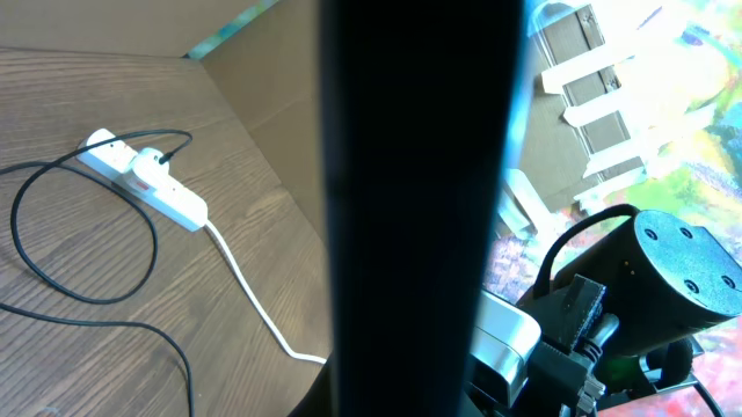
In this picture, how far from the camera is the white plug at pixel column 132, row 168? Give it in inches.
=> 20.9 inches
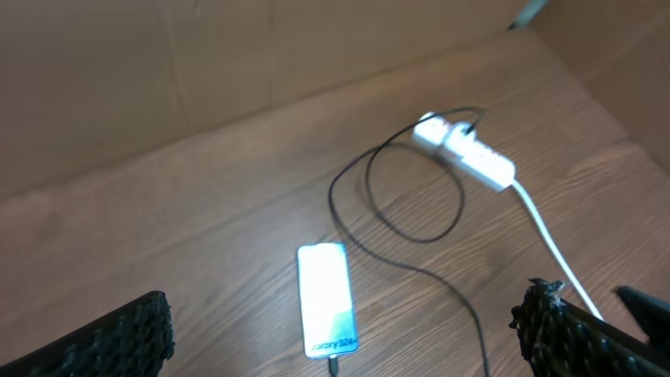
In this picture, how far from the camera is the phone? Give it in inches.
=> 20.0 inches
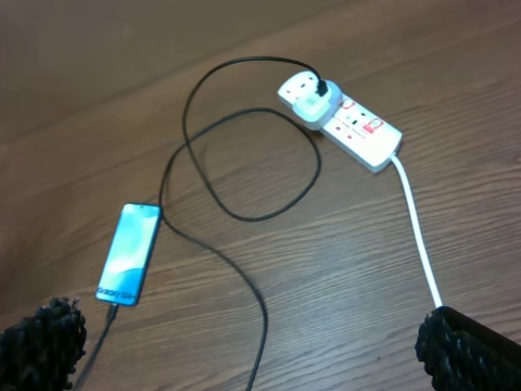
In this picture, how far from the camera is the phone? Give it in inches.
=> 21.2 inches
